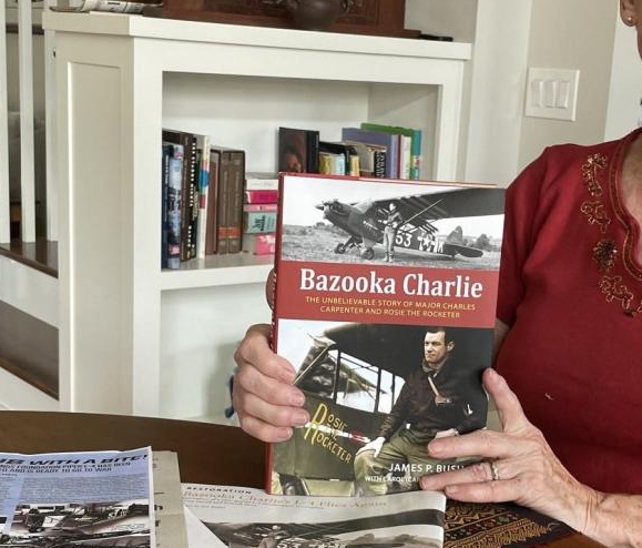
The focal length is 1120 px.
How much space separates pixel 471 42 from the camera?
283cm

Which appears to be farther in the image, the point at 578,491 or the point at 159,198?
the point at 159,198

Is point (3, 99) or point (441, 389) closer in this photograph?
point (441, 389)

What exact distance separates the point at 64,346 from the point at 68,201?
0.36 metres

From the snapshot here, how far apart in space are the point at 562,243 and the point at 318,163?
5.41 feet

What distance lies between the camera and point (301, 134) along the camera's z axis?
115 inches

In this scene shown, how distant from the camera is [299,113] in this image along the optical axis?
3.05m

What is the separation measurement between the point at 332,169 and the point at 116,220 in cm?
62

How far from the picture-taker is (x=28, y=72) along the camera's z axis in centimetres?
397

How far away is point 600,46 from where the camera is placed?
105 inches

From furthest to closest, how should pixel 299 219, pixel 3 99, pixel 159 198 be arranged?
pixel 3 99 > pixel 159 198 > pixel 299 219

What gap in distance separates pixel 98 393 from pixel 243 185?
0.61 meters

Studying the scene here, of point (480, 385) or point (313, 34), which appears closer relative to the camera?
point (480, 385)

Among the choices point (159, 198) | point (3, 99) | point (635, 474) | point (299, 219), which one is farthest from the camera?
point (3, 99)

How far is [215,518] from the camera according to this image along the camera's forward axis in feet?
2.96

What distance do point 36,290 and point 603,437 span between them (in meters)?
2.88

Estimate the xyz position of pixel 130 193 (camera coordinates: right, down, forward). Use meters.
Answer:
(-0.41, -0.17, 2.44)

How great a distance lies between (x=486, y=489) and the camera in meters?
0.98

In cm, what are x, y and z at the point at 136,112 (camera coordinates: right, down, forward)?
(-38, -33, 240)

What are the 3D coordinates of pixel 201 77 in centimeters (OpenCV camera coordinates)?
(-29, -48, 284)

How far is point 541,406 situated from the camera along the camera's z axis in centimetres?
124

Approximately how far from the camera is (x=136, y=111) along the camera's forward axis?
240 centimetres

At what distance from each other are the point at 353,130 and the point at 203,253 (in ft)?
1.84
